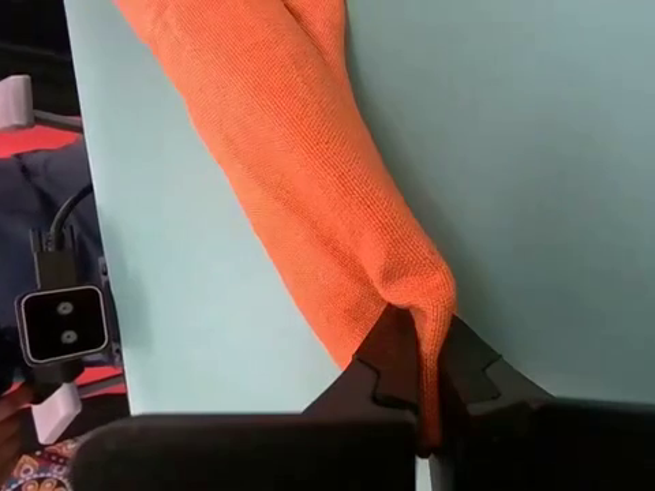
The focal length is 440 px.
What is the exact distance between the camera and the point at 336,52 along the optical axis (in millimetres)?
124

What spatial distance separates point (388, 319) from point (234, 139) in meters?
0.08

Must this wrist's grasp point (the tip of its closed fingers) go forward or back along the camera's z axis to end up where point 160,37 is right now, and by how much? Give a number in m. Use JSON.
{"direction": "forward", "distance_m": 0.040}

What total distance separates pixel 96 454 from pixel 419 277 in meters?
0.07

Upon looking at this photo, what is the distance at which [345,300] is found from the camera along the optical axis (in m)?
0.12

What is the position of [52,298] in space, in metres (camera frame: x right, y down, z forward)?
(-0.164, 0.032, 0.278)

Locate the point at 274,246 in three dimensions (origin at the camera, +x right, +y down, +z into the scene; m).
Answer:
(-0.016, 0.000, 0.137)

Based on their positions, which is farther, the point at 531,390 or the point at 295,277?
the point at 295,277

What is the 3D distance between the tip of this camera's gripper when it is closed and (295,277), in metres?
0.04

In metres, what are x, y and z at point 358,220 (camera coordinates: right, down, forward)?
(0.008, -0.006, 0.110)

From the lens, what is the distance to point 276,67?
0.12 metres

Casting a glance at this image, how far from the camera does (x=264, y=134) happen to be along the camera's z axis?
0.13 m

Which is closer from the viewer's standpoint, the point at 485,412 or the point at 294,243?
the point at 485,412

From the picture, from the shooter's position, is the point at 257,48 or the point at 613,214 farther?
the point at 257,48

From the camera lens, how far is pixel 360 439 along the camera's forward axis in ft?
0.11

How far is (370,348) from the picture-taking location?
0.08 m

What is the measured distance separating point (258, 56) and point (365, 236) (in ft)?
0.20

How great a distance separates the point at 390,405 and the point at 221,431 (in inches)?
1.20

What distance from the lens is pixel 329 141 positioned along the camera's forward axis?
0.12 m

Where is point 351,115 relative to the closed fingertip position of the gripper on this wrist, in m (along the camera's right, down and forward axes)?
(-0.013, -0.054, 0.012)

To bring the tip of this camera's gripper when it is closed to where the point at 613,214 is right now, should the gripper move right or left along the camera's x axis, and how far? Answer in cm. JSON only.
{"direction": "right", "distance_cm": 3.7}

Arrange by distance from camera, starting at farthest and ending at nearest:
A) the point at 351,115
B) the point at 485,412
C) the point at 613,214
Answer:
the point at 351,115
the point at 613,214
the point at 485,412

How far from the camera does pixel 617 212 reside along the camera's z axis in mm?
82

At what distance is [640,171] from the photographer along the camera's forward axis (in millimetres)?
78

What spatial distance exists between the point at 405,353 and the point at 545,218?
4.4cm

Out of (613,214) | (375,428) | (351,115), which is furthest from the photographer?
(351,115)
